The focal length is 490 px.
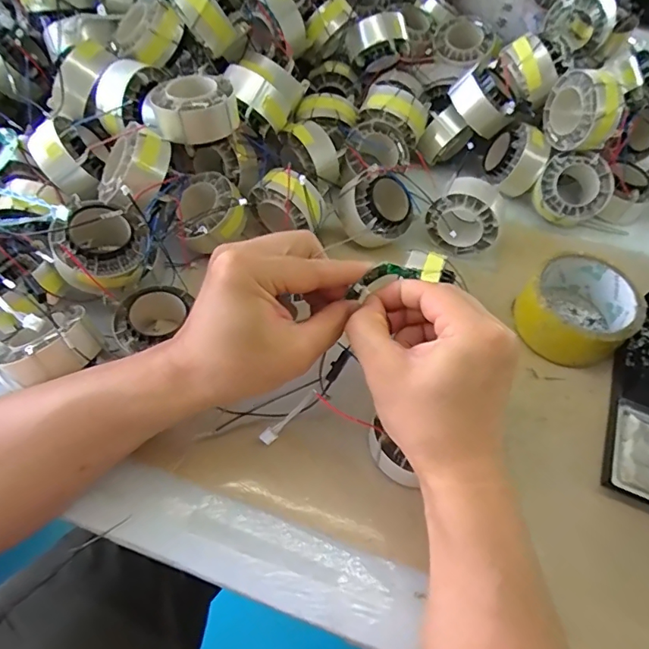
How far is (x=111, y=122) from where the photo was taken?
15.33 inches

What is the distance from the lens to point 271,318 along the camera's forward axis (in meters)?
0.27

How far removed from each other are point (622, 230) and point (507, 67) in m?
0.20

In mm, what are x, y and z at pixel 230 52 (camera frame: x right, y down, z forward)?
(-87, -252, 453)

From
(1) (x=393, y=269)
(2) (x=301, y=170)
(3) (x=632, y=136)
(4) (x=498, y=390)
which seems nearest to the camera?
(4) (x=498, y=390)

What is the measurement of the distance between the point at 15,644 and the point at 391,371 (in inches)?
16.49

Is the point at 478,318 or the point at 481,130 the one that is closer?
the point at 478,318

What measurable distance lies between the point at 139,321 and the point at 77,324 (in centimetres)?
5.6

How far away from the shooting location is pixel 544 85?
0.46 meters

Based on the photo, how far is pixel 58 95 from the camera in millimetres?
389

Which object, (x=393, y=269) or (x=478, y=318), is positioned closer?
(x=478, y=318)

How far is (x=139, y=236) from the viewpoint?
36.9 cm

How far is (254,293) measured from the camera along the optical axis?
0.867ft

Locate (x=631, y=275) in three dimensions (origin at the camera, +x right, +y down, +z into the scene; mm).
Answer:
(295, -47, 469)

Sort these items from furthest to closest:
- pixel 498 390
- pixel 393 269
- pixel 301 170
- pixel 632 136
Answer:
pixel 632 136 > pixel 301 170 > pixel 393 269 > pixel 498 390

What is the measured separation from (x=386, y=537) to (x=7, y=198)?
0.39 metres

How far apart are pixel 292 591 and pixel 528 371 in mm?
241

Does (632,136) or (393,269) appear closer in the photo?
(393,269)

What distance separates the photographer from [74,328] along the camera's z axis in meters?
0.34

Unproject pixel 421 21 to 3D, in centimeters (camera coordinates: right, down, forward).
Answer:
(11.2, -34.9, 56.2)

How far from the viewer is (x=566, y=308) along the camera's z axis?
42.6 centimetres

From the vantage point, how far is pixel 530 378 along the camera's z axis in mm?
389

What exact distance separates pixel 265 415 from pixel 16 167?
297 millimetres
